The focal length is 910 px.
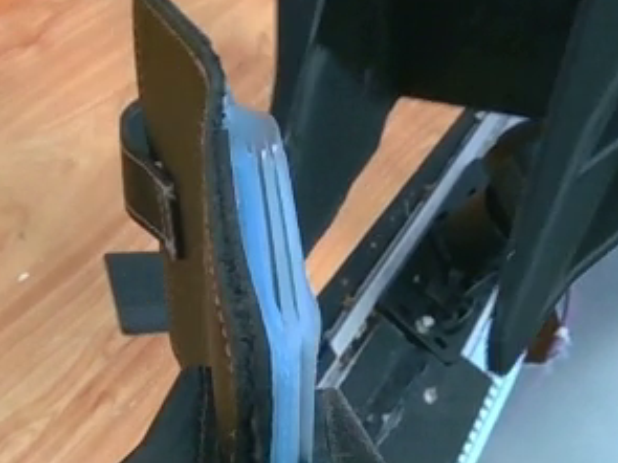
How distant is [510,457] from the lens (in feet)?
2.052

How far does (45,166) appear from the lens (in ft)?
1.774

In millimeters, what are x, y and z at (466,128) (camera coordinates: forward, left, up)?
(774, -132, 86)

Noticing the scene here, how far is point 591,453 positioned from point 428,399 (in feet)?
0.498

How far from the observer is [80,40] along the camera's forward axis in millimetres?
603

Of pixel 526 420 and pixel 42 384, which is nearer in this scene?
pixel 42 384

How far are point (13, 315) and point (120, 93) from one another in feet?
0.597

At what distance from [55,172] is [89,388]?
5.40 inches

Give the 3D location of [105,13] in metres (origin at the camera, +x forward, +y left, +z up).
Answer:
(0.626, 0.140, 0.149)

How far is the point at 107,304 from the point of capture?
0.519 metres

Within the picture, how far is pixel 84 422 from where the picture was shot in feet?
1.566

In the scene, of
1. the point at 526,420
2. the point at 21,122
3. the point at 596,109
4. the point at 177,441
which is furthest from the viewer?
the point at 526,420

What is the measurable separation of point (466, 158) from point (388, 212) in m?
0.108

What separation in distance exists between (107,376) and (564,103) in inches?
15.36

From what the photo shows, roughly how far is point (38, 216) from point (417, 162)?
0.320 m

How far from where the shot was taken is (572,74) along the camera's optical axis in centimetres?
15.4

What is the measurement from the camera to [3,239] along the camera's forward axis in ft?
1.654

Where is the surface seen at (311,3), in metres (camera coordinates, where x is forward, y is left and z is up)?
(0.172, 0.000, 0.043)

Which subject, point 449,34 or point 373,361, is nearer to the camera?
point 449,34

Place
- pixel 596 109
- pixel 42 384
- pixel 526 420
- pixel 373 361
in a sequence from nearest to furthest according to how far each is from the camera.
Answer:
pixel 596 109
pixel 42 384
pixel 373 361
pixel 526 420

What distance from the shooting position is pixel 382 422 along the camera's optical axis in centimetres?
58.1

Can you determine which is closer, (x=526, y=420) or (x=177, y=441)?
(x=177, y=441)

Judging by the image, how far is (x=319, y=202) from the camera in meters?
0.185
